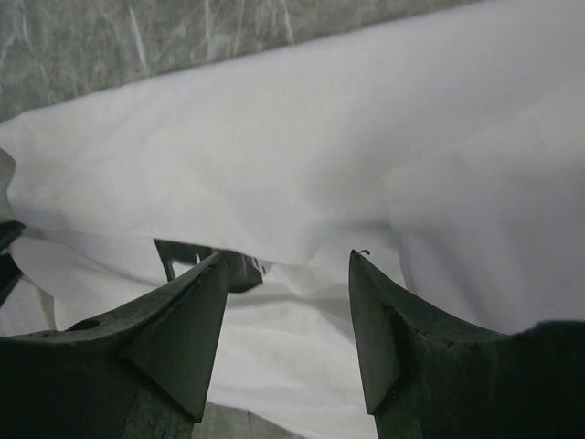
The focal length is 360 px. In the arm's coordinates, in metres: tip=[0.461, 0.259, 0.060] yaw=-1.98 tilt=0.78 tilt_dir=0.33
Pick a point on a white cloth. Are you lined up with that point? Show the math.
White cloth: pixel (423, 136)
Where the gripper would land if it went straight down: (329, 235)
Offset right in the picture: about 0.039 m
Offset up in the picture: about 0.050 m
Picture right, in the arm's axes = (cos(yaw), sin(yaw)) = (cos(-1.98), sin(-1.98)) = (-0.398, -0.917)
Picture up, in the arm's axes = (-sin(yaw), cos(yaw)) = (0.917, -0.398)
Move = offset right * picture right + offset up * picture up = 0.039 * (-0.398, -0.917) + 0.050 * (0.917, -0.398) = (0.030, -0.056) m
Target = tip + move = (0.461, 0.259) + (0.030, -0.056) = (0.491, 0.203) m
Length of the move = sqrt(0.030^2 + (-0.056)^2) = 0.064 m
Lined up (within 0.02 m)? 0.064 >= 0.02, so no
